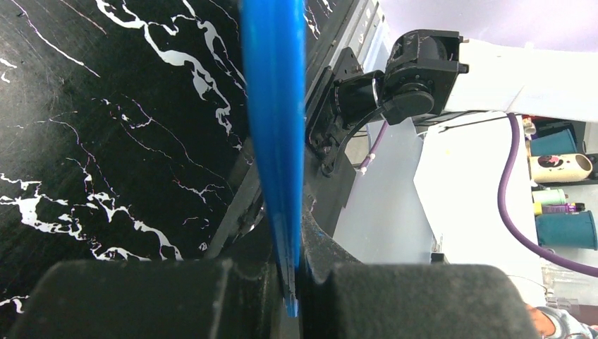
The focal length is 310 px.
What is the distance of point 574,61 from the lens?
0.289m

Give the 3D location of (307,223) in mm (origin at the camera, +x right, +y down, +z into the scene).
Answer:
(5, 19, 111)

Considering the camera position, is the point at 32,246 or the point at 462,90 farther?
the point at 462,90

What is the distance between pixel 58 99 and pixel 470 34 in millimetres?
651

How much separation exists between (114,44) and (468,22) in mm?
597

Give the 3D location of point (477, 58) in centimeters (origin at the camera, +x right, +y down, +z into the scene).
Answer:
(18.7, -11.5, 30.6)

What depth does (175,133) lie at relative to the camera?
8.76 inches

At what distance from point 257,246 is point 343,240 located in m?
0.319

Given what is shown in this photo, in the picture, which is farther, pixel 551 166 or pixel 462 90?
pixel 551 166

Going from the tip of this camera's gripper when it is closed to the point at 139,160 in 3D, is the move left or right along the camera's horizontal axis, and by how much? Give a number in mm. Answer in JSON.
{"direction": "left", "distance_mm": 99}

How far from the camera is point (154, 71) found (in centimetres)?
21.4

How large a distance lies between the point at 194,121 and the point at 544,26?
2.030ft

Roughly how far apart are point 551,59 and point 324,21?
262 millimetres

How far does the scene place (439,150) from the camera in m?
0.806

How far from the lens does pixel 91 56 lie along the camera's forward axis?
0.183 meters

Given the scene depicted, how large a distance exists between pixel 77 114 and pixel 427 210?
685 millimetres

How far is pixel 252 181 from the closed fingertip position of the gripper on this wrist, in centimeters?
13.8

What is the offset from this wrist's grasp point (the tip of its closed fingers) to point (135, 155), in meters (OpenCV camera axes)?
(-0.101, -0.029, 0.049)

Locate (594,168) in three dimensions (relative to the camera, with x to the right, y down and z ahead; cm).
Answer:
(219.7, -2.9, 219.6)

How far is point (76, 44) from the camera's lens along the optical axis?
178 mm

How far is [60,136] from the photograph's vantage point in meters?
0.167

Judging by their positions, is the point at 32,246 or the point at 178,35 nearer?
the point at 32,246

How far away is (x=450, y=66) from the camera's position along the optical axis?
29.8 cm

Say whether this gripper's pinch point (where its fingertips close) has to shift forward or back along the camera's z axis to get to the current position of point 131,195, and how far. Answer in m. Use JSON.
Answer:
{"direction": "forward", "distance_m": 0.044}

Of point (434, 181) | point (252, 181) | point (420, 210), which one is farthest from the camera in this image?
point (434, 181)

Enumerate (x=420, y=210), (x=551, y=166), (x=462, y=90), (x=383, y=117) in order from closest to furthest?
(x=462, y=90)
(x=383, y=117)
(x=420, y=210)
(x=551, y=166)

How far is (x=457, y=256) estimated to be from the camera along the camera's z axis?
79.9cm
